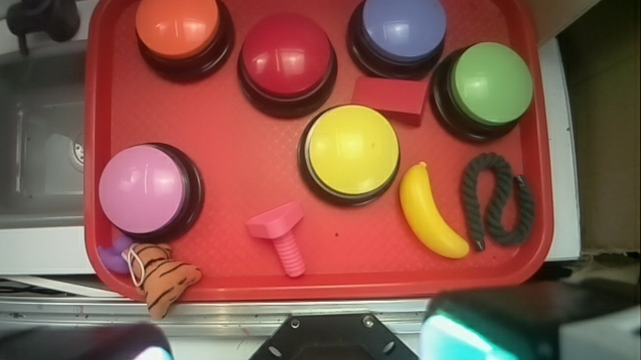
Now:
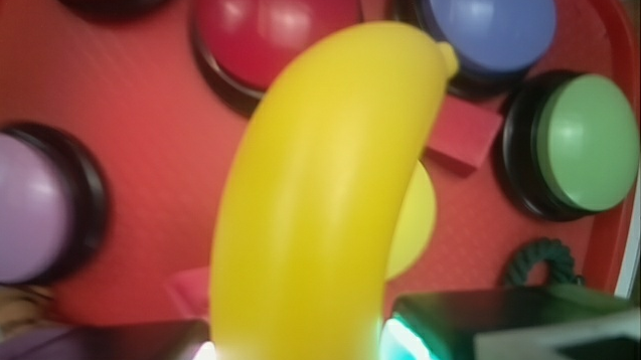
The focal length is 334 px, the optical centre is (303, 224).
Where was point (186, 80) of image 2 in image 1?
[238, 106]
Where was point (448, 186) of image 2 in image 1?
[407, 134]
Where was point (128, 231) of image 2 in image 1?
[217, 200]
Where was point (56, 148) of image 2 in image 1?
[174, 153]
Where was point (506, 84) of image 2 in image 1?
[429, 63]
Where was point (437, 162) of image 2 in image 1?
[397, 121]
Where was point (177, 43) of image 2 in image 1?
[229, 86]
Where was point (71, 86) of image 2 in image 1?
[172, 121]
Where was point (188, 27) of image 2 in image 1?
[234, 76]
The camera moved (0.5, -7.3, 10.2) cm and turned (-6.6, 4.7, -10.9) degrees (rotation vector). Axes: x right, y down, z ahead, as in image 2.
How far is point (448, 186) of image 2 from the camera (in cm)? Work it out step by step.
Same point in image 1: (407, 134)
Lens distortion: small
Corrected for the turn = (407, 134) rotated by (6.6, -4.7, 10.9) degrees = (400, 114)
Disparity in y = 114 - 186 = -72 px
Pixels from centre = 114 - 224 = -110 px
Depth = (focal length · move down - pixels from centre · move ahead) / disparity = (334 · (-7.3) - (-110) · 10.2) / (-72) = (-2438.2 - (-1122)) / (-72) = -1316.2 / (-72) = 18.3 cm
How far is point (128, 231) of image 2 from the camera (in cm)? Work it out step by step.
Same point in image 1: (217, 200)
Lens distortion: small
Corrected for the turn = (217, 200) rotated by (6.6, -4.7, 10.9) degrees = (196, 141)
Disparity in y = 141 - 231 = -90 px
Pixels from centre = 141 - 224 = -83 px
Depth = (focal length · move down - pixels from centre · move ahead) / disparity = (334 · (-7.3) - (-83) · 10.2) / (-90) = (-2438.2 - (-846.6)) / (-90) = -1591.6 / (-90) = 17.7 cm
